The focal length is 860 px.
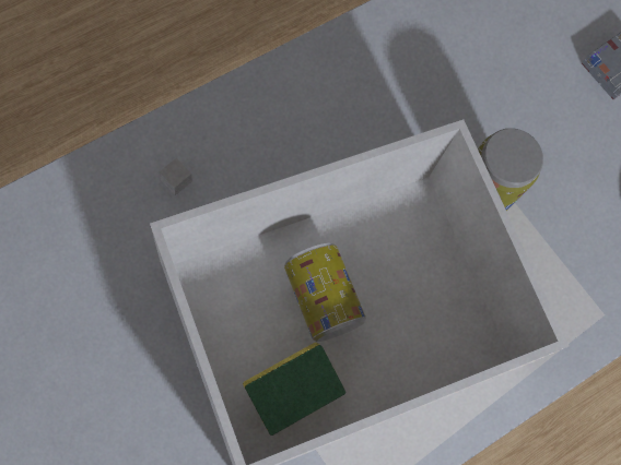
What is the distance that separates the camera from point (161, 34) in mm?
2153

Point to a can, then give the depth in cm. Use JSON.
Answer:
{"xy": [325, 291], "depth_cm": 106.8}

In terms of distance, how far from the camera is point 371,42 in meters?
1.266

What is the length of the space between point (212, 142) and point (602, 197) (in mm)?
562

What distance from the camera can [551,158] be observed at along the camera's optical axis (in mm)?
1238

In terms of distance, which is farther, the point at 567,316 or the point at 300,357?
the point at 567,316

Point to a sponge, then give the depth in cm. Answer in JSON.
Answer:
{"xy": [294, 388], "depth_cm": 105.7}

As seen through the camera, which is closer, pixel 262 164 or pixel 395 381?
pixel 395 381

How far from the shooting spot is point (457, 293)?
116.1 centimetres

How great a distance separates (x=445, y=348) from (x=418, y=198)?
8.40 inches

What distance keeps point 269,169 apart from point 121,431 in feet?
1.310

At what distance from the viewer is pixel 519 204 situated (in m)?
1.212

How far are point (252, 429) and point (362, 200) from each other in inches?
13.56

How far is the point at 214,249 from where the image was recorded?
3.746 feet

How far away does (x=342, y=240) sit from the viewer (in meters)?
1.168

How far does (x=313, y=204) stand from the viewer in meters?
1.119

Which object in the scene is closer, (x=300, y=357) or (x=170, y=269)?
(x=170, y=269)

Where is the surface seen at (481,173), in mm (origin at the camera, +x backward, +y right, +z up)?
(-1034, 207, 72)

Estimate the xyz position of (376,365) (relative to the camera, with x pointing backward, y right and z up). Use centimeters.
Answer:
(-112.2, 8.7, -17.4)
